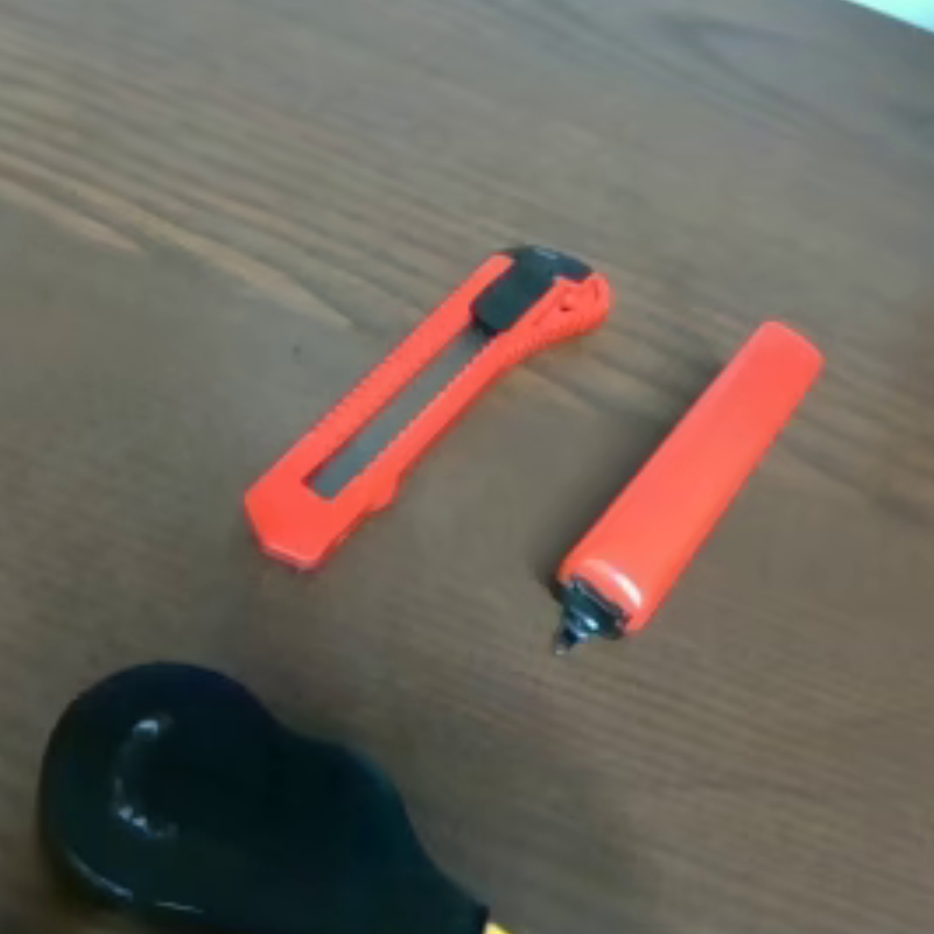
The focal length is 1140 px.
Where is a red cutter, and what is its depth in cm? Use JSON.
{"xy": [533, 295], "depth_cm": 32.6}
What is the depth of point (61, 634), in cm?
23.7
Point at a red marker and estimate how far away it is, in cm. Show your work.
Pixel: (634, 550)
Endpoints: (644, 466), (715, 523)
Span in the image = √((715 - 644)² + (523 - 466)²) = 91 px
Physical span ≈ 2.1 cm
Depth = focal length · physical span / span in the image = 1140 · 2.1 / 91 = 26.3 cm
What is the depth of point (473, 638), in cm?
26.3
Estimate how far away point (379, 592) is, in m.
0.264
